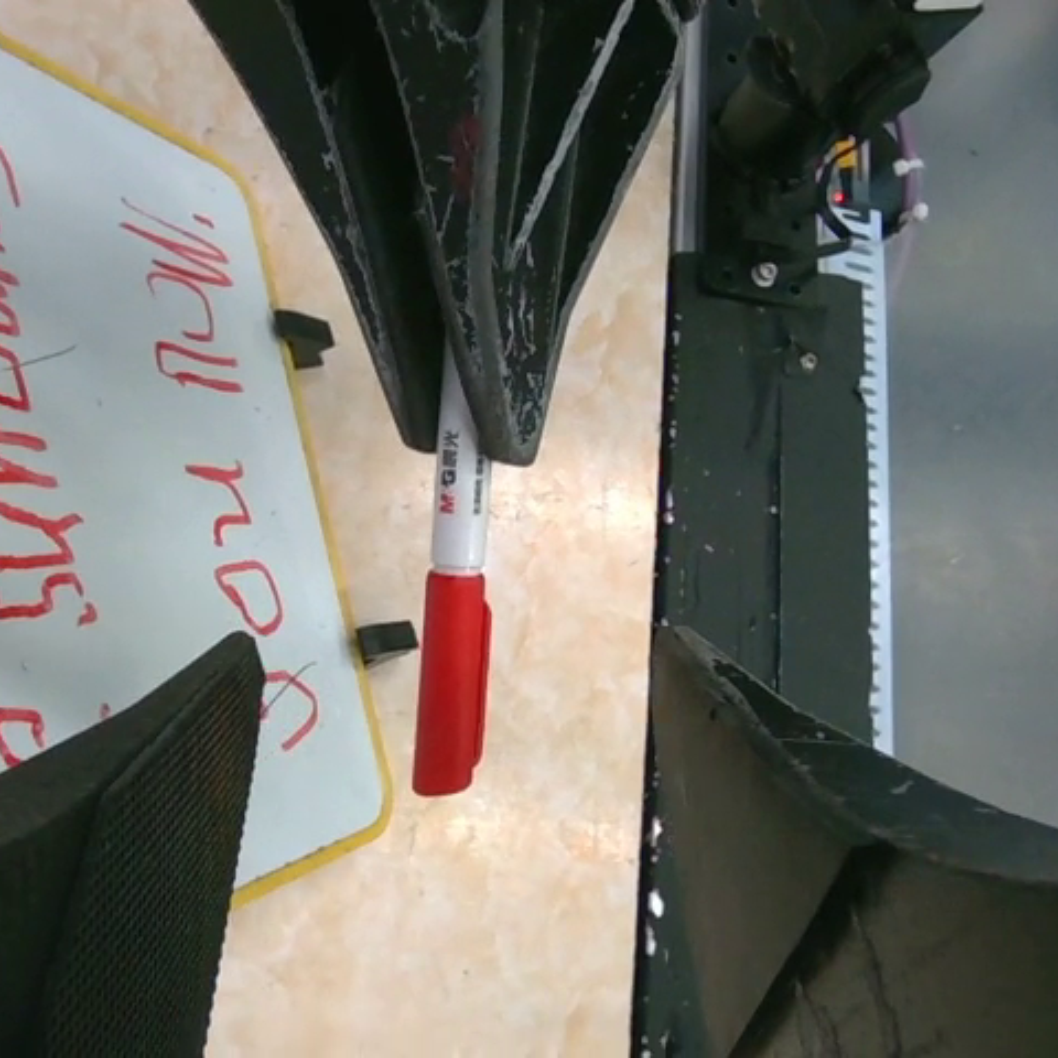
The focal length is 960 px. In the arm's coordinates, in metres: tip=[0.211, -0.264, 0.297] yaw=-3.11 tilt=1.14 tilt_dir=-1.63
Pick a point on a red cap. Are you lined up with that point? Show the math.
Red cap: at (452, 666)
Where the gripper would land if it went straight down: (432, 671)
Error right in the image ≈ 0.004 m
Error up in the image ≈ 0.000 m
Image right, in the arm's axes = (cos(yaw), sin(yaw)) = (cos(-3.11), sin(-3.11)) = (-1.000, -0.032)
Image up, in the arm's axes = (-sin(yaw), cos(yaw)) = (0.032, -1.000)
Move = error right × image right + error up × image up = 0.004 × (-1.000, -0.032) + 0.000 × (0.032, -1.000) = (-0.004, 0.000) m
Target = tip + move = (0.211, -0.264) + (-0.004, 0.000) = (0.207, -0.264) m
Distance to move = √((-0.004)² + 0.000²) = 0.004 m
Lined up (within 0.02 m)? 0.004 < 0.02, so yes
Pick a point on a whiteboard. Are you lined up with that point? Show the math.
Whiteboard: at (62, 441)
Where the gripper would land if it went straight down: (432, 671)
Error right in the image ≈ -0.095 m
Error up in the image ≈ 0.083 m
Image right, in the arm's axes = (cos(yaw), sin(yaw)) = (cos(-3.11), sin(-3.11)) = (-1.000, -0.032)
Image up, in the arm's axes = (-sin(yaw), cos(yaw)) = (0.032, -1.000)
Move = error right × image right + error up × image up = -0.095 × (-1.000, -0.032) + 0.083 × (0.032, -1.000) = (0.098, -0.080) m
Target = tip + move = (0.211, -0.264) + (0.098, -0.080) = (0.309, -0.344) m
Distance to move = √(0.098² + (-0.080)²) = 0.127 m
Lined up (within 0.02 m)? 0.127 ≥ 0.02, so no
